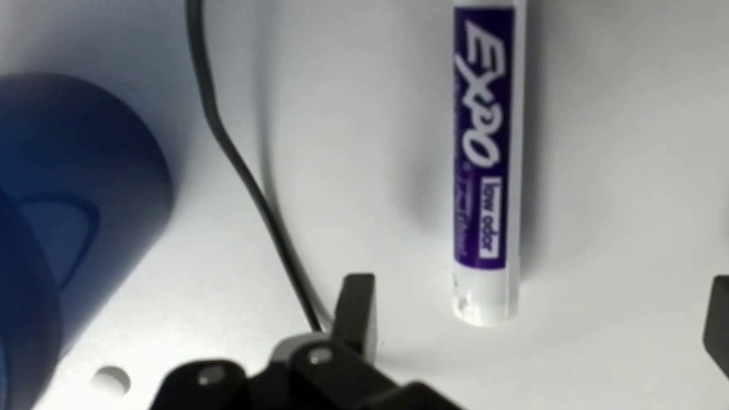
the blue cup @ [13, 205] depth from viewpoint (millimeters): 110
depth diff point [451, 306] - point [61, 191] (millimeters): 57
the marker @ [486, 129] z distance from camera (millimeters): 149
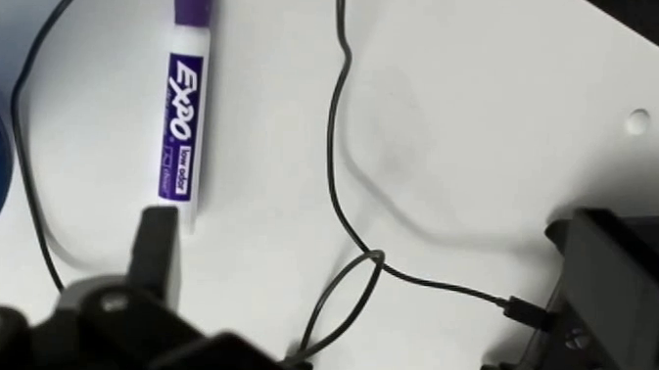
point [553, 104] depth from viewpoint (millimeters): 379
depth diff point [354, 50] - point [631, 277] (millimeters): 198
point [323, 124] z distance from camera (millimeters): 345
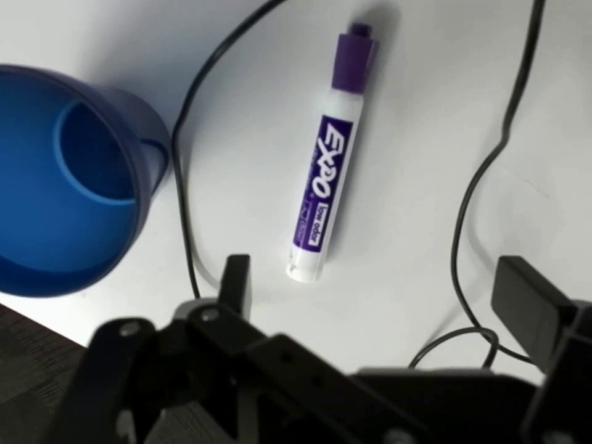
the bright-blue cup @ [9, 185] depth from viewpoint (millimeters): 186
point [259, 171] z distance from camera (millimeters): 229
